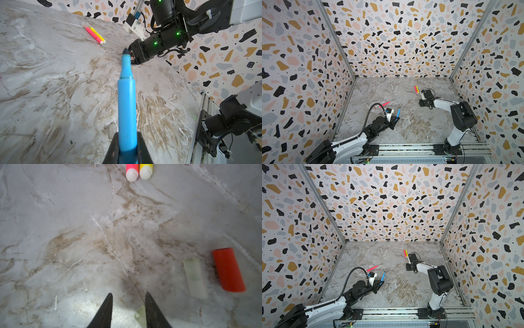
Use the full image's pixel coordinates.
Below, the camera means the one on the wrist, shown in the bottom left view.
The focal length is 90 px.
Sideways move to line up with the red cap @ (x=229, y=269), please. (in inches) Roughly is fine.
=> 4 in to the right
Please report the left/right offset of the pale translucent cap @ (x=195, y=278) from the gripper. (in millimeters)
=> 72 mm to the right
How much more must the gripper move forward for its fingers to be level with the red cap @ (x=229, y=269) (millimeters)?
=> roughly 6 mm
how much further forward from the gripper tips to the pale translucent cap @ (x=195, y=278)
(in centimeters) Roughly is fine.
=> roughly 1 cm
